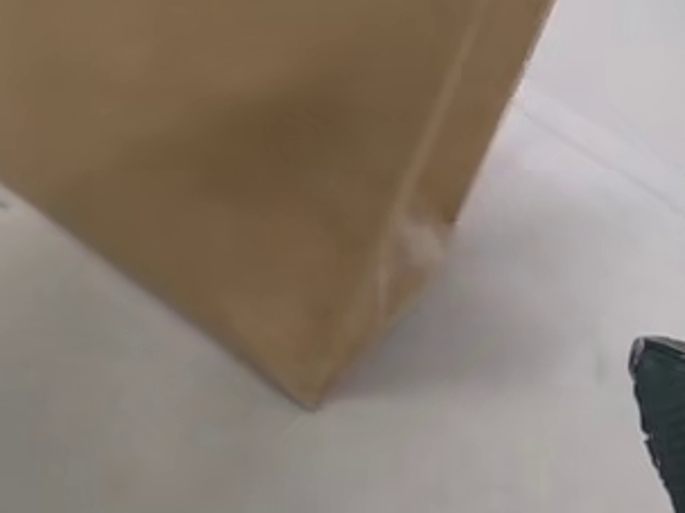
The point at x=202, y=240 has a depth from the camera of 0.232 m.
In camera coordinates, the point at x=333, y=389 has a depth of 0.231 m.
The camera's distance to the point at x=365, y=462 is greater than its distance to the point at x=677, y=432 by 0.117 m.
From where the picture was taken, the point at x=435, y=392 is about 0.237 m away.
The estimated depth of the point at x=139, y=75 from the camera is 0.222 m.
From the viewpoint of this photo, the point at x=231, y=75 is 0.207 m away.
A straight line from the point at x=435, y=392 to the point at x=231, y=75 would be 0.097 m long.
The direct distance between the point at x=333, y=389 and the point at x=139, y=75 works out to 0.094 m.
